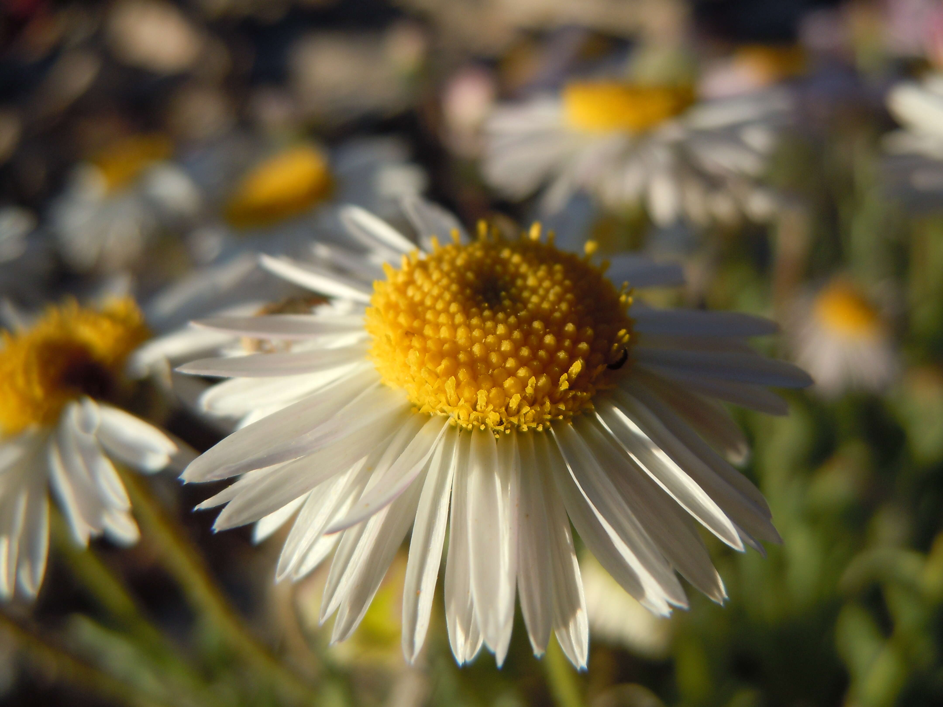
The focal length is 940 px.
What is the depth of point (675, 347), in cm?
6.0
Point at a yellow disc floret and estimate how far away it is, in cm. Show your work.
Pixel: (498, 332)
Opposite edges: (366, 324), (628, 336)
Size in the image = √((628 − 366)² + (336 − 324)²) = 262 px
True size ≈ 1.5 cm
Depth = focal length × true size / size in the image = 940 × 1.5 / 262 = 5.4 cm
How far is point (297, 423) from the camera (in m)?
0.053
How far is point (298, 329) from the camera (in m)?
0.058
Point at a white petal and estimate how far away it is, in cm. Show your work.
Pixel: (427, 545)
Opposite edges: (406, 660), (450, 426)
Size in the image = √((450 − 406)² + (660 − 426)²) = 238 px
True size ≈ 1.2 cm
Depth = focal length × true size / size in the image = 940 × 1.2 / 238 = 4.7 cm
